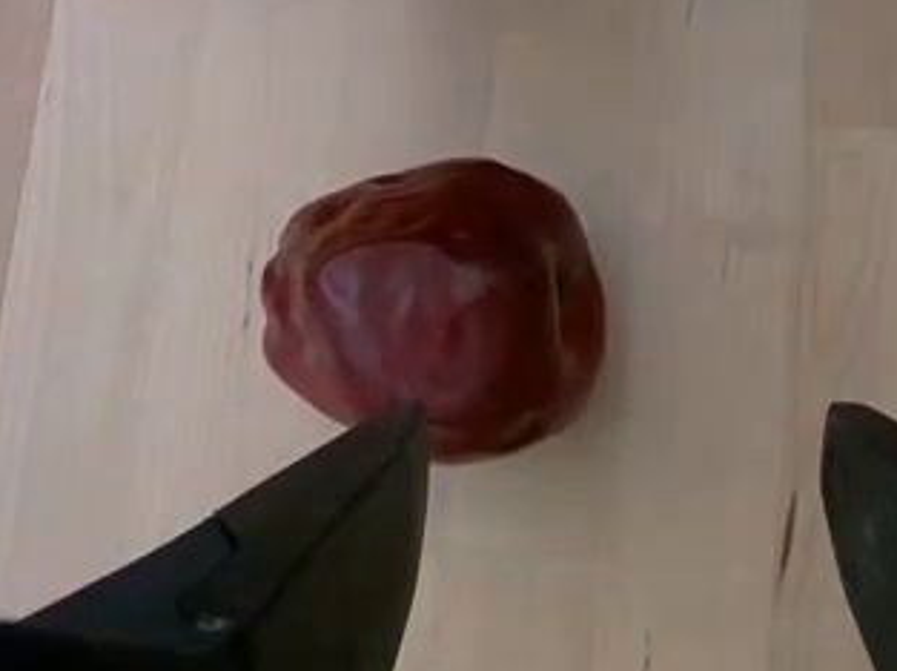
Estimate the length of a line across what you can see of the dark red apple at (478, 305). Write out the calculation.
True size ≈ 8.6 cm
Edges: (264, 349), (601, 281)
Size in pixels = √((601 − 264)² + (349 − 281)²) = 344 px
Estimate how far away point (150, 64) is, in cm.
28.7
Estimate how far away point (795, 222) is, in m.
0.277
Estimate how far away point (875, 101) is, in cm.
28.2
